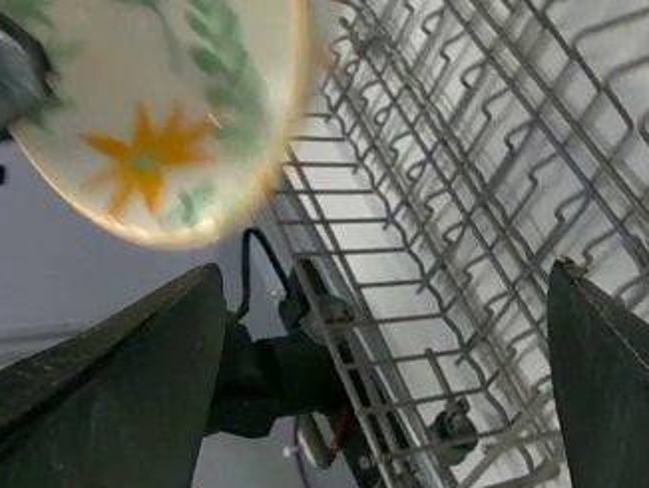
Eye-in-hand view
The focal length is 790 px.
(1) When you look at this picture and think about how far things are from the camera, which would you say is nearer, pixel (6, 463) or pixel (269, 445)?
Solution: pixel (6, 463)
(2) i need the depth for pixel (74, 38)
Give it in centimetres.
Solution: 22.6
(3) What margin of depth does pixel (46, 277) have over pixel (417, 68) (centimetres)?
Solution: 32.2
